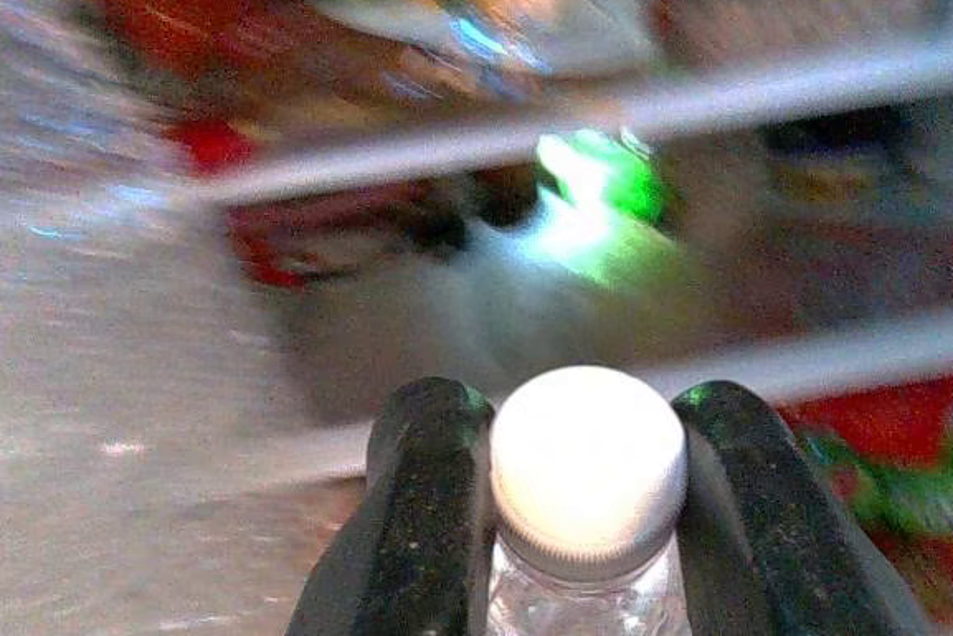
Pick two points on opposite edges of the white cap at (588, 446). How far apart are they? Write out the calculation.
Physical span ≈ 2.7 cm
Edge pixels: (588, 367), (588, 580)
Span in pixels = 580 − 367 = 213 px
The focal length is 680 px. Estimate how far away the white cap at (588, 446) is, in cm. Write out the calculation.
Distance from the camera = focal length × physical span / span in pixels = 680 × 2.7 / 213 = 8.6 cm
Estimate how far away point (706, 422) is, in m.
0.083
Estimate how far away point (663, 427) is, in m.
0.086
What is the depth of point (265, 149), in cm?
24.4
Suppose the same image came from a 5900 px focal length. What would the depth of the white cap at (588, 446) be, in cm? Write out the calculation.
Distance from the camera = focal length × physical span / span in pixels = 5900 × 2.7 / 213 = 74.8 cm
